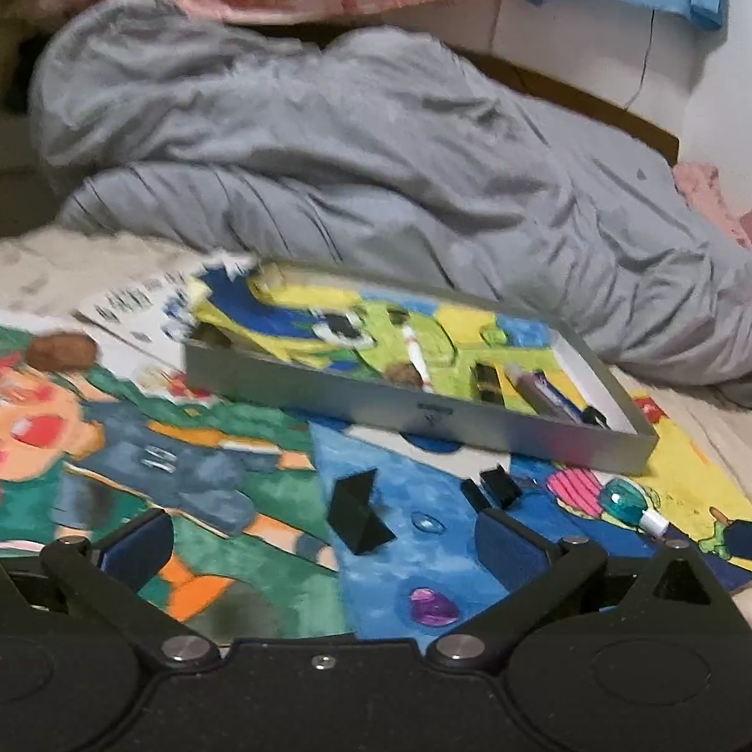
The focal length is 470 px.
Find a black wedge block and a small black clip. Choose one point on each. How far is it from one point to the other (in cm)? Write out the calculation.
Black wedge block: at (358, 515), depth ≈ 21.1 cm
Small black clip: at (501, 488), depth ≈ 25.7 cm
Difference across the image ≈ 8.7 cm
Depth difference = 25.7 - 21.1 = 4.6 cm
Straight-line distance = √(difference across the image² + depth difference²) = √(8.7² + 4.6²) = 9.8 cm
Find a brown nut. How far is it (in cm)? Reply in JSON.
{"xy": [62, 350], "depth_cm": 31.4}
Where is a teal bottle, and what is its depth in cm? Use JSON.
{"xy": [626, 501], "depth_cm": 25.4}
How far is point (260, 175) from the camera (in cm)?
55.7
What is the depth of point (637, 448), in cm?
28.8
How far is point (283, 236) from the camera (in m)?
0.535
